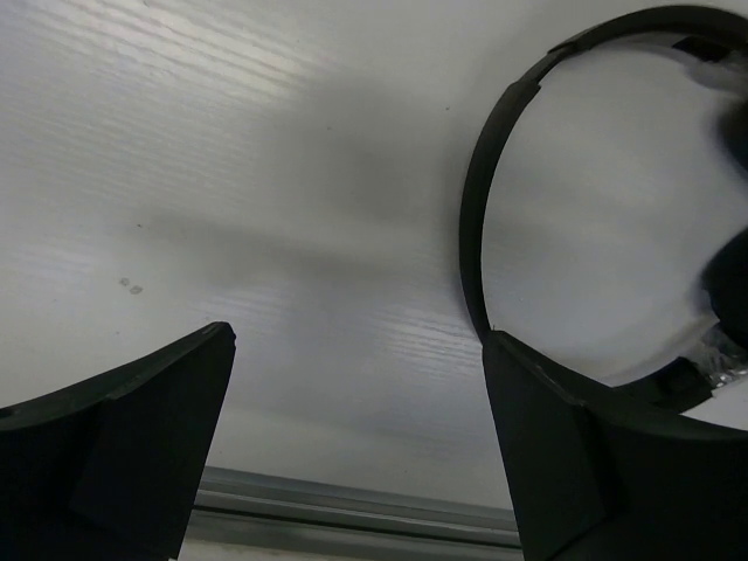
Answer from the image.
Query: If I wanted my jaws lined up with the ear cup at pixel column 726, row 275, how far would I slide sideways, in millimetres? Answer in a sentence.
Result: Laterally, the ear cup at pixel column 726, row 275 lies away from the gripper tips by 168 mm to the right.
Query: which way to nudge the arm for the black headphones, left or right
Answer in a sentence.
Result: To grasp the black headphones, the jaws have to slide right.
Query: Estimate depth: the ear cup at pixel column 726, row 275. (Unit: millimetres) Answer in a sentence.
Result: The distance from the camera to the ear cup at pixel column 726, row 275 is 210 mm.
